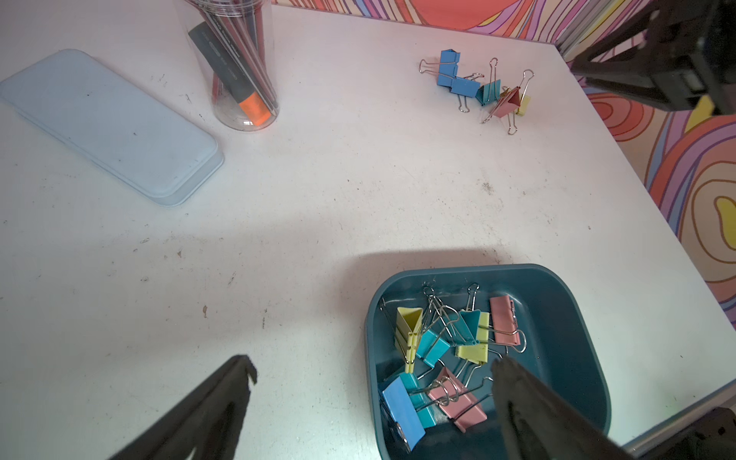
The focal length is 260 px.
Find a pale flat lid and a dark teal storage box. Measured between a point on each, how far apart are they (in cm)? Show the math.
Pale flat lid: at (107, 124), depth ~ 26.8 cm
Dark teal storage box: at (557, 281), depth ~ 29.3 cm
Difference across the image ~ 51.3 cm
Depth difference = 29.3 - 26.8 = 2.5 cm
Straight-line distance = sqrt(difference across the image**2 + depth difference**2) = sqrt(51.3**2 + 2.5**2) = 51.4 cm
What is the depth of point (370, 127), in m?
0.398
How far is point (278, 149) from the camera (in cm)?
34.2
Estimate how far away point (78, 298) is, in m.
0.233
